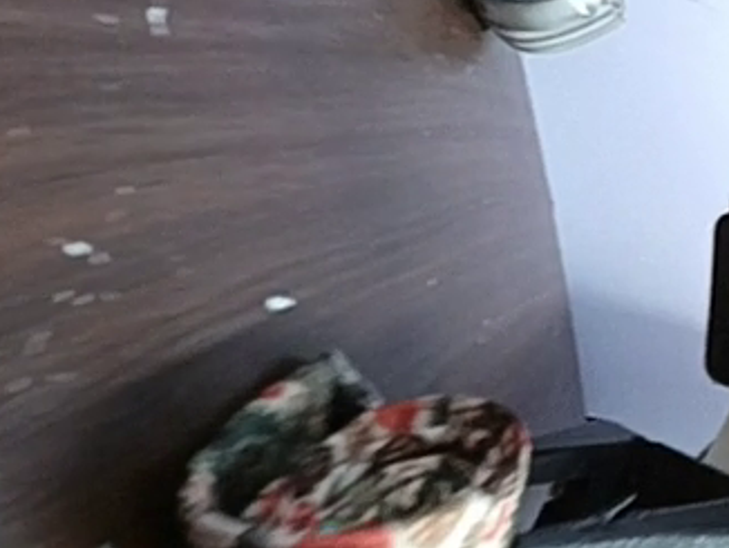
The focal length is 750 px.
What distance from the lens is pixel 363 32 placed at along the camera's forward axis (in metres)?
0.243

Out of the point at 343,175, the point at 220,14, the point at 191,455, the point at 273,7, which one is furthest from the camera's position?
the point at 343,175

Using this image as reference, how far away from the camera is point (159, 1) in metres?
0.146

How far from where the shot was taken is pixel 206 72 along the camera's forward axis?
15.8cm

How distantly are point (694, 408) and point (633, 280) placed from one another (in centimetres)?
11.1

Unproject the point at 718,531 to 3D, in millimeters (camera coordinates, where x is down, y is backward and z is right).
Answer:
(53, -141, 76)

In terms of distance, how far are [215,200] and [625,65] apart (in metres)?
0.458

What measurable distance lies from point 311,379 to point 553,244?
0.346 m

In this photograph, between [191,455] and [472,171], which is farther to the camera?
[472,171]

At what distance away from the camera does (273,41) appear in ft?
0.614

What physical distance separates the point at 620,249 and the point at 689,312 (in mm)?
71

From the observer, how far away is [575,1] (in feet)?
1.110

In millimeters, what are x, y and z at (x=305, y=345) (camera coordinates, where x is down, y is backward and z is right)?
(17, -177, -14)

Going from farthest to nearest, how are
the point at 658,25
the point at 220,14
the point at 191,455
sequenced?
the point at 658,25 → the point at 220,14 → the point at 191,455

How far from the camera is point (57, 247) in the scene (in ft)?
0.369

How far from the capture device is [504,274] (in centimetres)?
35.7

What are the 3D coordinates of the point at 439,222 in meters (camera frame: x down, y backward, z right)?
(-0.019, -0.280, 0.028)

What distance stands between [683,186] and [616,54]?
11.0 cm

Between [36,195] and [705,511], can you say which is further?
[705,511]

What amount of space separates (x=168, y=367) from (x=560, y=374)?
35.2cm

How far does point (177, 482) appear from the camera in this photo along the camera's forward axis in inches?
5.05

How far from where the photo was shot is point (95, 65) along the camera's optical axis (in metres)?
0.127

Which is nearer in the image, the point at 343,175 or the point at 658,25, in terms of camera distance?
the point at 343,175
